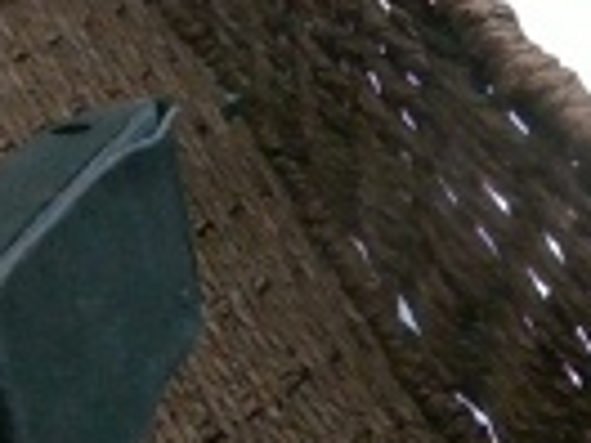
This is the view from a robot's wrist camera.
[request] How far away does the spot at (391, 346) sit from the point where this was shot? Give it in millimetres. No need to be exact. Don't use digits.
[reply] two hundred thirty-nine millimetres
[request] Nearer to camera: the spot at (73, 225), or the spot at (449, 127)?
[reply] the spot at (73, 225)
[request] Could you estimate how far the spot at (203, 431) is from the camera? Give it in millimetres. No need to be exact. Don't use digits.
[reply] two hundred thirty-two millimetres
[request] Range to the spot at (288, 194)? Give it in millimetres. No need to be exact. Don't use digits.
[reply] two hundred sixty-seven millimetres
